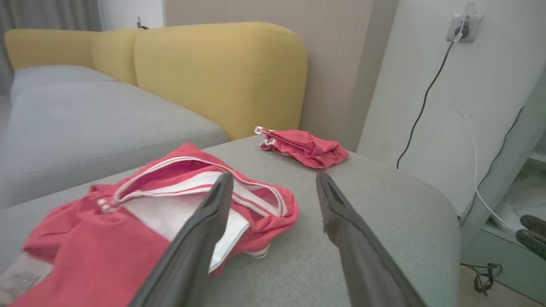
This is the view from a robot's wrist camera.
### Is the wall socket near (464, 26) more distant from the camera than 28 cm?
Yep.

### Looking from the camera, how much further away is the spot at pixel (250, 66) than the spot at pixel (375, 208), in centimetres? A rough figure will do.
Approximately 33 cm.

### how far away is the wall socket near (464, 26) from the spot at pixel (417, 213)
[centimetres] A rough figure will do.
Approximately 78 cm.

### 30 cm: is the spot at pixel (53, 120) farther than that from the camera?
Yep.

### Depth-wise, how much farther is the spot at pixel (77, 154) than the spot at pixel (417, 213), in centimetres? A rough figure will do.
Approximately 10 cm.

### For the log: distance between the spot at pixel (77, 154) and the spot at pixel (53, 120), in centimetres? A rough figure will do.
Approximately 24 cm.

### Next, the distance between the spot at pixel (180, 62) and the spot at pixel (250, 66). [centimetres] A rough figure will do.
Approximately 44 cm.

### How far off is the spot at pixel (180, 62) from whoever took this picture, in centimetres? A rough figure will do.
Approximately 91 cm.

